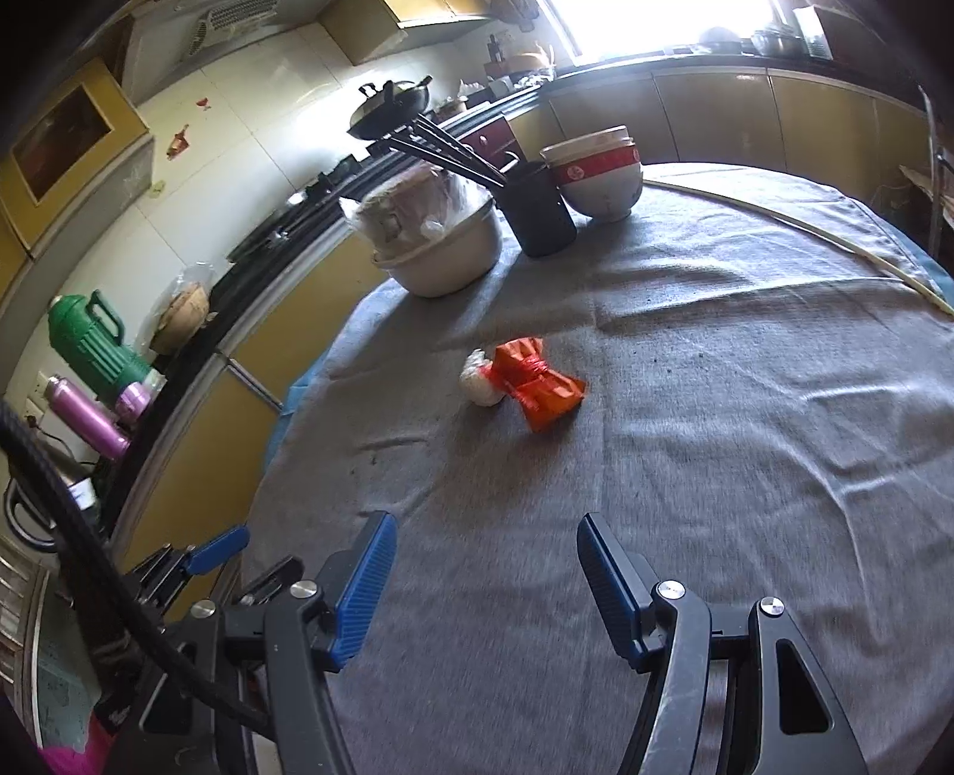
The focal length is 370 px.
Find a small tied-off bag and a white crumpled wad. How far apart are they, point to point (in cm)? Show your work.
Small tied-off bag: pixel (540, 388), depth ≈ 24.0 cm
White crumpled wad: pixel (480, 385), depth ≈ 26.8 cm
Gap in the image plane ≈ 4.0 cm
Depth gap = 26.8 − 24.0 = 2.8 cm
Straight-line distance = √(gap in the image plane² + depth gap²) = √(4.0² + 2.8²) = 4.9 cm
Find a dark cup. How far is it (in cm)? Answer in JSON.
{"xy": [540, 221], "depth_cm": 37.1}
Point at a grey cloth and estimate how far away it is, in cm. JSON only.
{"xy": [715, 477], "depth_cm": 17.7}
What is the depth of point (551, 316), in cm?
32.5
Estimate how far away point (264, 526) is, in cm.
34.1
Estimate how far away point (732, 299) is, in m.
0.236
